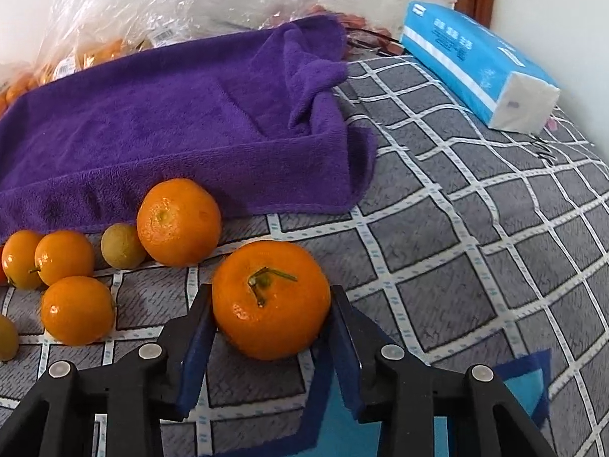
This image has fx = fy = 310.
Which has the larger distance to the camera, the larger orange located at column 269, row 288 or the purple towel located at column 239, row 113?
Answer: purple towel
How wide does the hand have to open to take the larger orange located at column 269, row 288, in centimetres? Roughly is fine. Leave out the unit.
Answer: 4
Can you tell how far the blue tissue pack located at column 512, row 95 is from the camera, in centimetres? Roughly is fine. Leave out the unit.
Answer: 16
